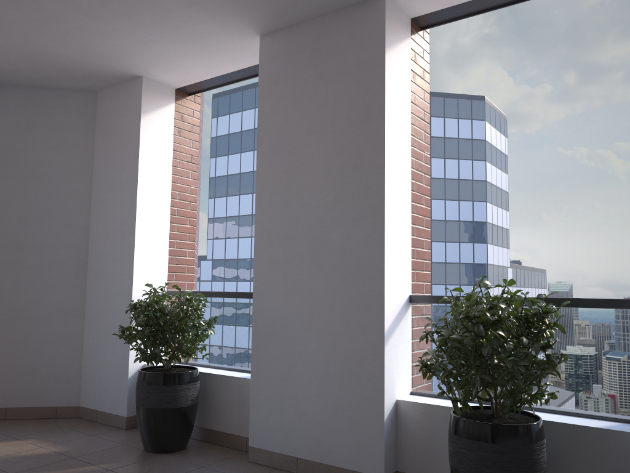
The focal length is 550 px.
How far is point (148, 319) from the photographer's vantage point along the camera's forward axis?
3.83m

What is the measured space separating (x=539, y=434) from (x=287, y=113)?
7.90ft

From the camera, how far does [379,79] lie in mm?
3257

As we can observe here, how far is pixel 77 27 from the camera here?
3762 millimetres

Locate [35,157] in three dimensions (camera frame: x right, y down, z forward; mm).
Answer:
(-2475, -701, 4839)

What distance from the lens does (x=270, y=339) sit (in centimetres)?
356

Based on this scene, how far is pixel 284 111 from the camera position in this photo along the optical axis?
3.67m

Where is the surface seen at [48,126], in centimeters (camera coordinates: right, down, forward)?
(-239, -98, 488)

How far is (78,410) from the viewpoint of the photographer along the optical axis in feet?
15.4

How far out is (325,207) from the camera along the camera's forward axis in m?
3.40

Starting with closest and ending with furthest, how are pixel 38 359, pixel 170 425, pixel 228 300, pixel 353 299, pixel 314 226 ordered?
pixel 353 299
pixel 314 226
pixel 170 425
pixel 228 300
pixel 38 359

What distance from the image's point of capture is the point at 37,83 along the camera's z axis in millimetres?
4811

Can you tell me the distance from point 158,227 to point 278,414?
2033 millimetres

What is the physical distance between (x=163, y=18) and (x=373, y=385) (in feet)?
8.87

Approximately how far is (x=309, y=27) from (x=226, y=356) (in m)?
2.48

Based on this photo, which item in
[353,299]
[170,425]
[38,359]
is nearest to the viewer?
[353,299]

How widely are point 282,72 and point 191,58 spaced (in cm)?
96

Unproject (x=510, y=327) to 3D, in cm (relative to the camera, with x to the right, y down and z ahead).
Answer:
(88, 41, 246)

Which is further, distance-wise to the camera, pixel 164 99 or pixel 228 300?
pixel 164 99

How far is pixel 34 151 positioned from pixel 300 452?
11.5ft

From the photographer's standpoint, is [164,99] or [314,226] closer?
[314,226]

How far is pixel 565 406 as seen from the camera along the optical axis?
283cm
